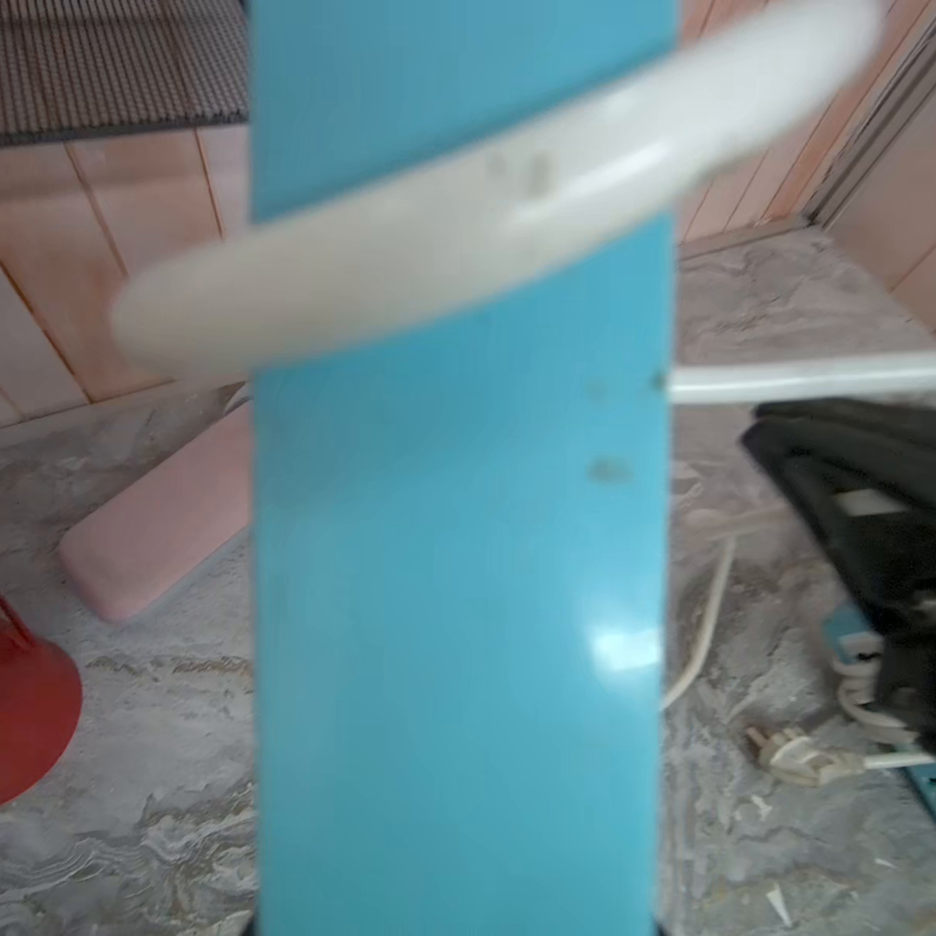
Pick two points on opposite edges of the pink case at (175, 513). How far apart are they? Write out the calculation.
Real size: about 7.0 cm
Edges: (146, 474), (208, 558)
Apparent size = sqrt((208 - 146)^2 + (558 - 474)^2) = 104 px
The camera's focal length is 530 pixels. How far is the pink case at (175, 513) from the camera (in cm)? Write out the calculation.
Depth = focal length * real size / apparent size = 530 * 7.0 / 104 = 35.7 cm
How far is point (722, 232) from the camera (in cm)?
64.6
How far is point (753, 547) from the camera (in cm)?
43.4
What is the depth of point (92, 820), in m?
0.295
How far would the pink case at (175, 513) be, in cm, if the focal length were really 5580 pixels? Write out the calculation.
Depth = focal length * real size / apparent size = 5580 * 7.0 / 104 = 375.6 cm
